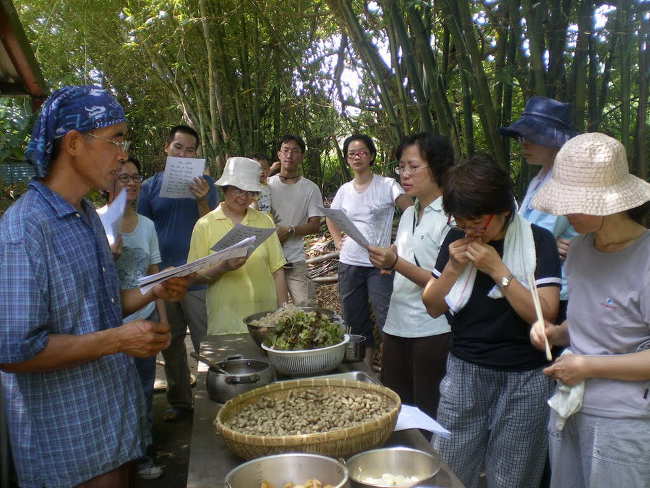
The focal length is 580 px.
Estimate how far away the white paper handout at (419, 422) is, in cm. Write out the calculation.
Edge pixels: (395, 425), (450, 433)
Real span ≈ 17.5 cm
Span in pixels = √((450 − 395)² + (433 − 425)²) = 56 px
Distance = focal length × real span ÷ span in pixels = 580 × 17.5 ÷ 56 = 181.2 cm
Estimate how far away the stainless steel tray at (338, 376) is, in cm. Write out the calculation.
Edge pixels: (284, 380), (379, 384)
Real span ≈ 35.1 cm
Span in pixels = √((379 − 284)² + (384 − 380)²) = 95 px
Distance = focal length × real span ÷ span in pixels = 580 × 35.1 ÷ 95 = 214.3 cm
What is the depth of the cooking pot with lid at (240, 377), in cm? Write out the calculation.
Edge pixels: (207, 394), (272, 366)
Real span ≈ 25.3 cm
Span in pixels = √((272 − 207)² + (394 − 366)²) = 71 px
Distance = focal length × real span ÷ span in pixels = 580 × 25.3 ÷ 71 = 206.7 cm
